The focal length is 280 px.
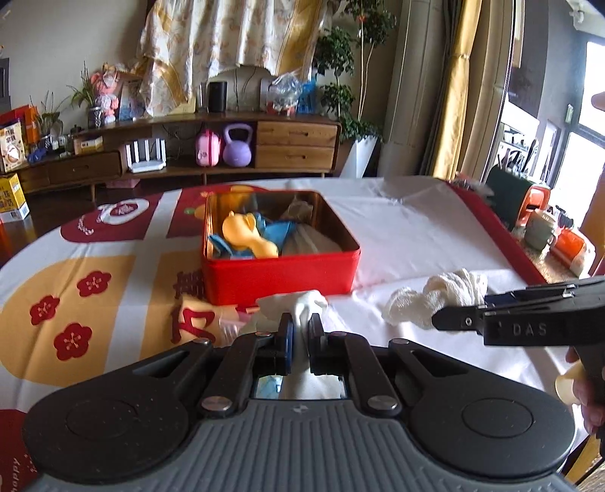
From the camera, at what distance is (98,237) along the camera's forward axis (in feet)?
1.266

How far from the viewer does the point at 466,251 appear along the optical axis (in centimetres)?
46.6

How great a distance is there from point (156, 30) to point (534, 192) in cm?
191.5

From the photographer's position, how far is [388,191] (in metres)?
0.654

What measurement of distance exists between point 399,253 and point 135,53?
1921 millimetres

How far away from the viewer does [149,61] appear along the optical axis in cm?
122.7

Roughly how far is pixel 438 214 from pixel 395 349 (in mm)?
551

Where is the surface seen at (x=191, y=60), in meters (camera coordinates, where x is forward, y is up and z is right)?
(1.327, 1.151, -0.649)

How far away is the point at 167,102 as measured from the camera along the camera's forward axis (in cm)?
146.3

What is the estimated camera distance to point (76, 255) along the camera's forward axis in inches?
13.47

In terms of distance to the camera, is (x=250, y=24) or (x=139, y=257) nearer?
(x=139, y=257)

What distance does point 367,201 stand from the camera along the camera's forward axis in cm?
59.0

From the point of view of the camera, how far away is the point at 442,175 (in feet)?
5.306

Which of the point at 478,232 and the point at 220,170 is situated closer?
the point at 478,232

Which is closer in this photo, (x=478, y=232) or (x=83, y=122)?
(x=478, y=232)

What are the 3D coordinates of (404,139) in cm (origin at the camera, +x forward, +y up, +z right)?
(168.9, 74.4, 69.8)

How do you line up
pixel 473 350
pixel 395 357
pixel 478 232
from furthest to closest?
pixel 478 232, pixel 473 350, pixel 395 357

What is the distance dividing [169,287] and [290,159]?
148.3cm

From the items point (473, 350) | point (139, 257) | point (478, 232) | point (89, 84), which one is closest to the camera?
point (473, 350)

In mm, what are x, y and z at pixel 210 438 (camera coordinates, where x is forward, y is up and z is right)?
(46, -38, -18)

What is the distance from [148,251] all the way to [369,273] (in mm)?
320

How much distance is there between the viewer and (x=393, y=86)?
1596 mm

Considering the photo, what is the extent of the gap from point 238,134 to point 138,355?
1565mm
